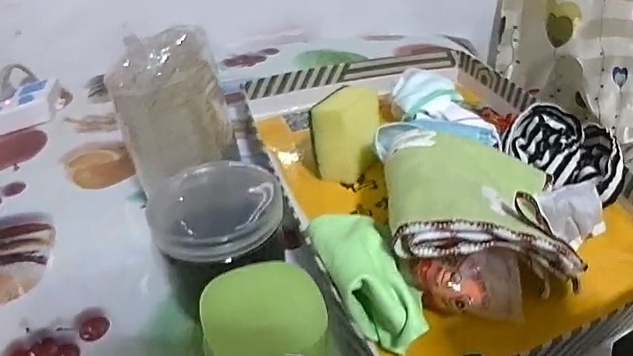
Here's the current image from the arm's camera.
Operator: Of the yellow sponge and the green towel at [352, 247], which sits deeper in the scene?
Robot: The yellow sponge
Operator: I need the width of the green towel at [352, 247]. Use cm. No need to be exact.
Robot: 3cm
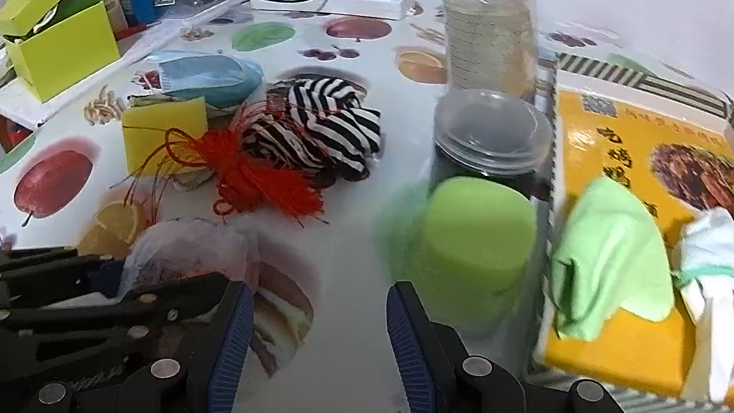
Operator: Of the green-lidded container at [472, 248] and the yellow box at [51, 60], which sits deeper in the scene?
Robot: The yellow box
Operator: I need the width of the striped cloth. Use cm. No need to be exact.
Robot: 8cm
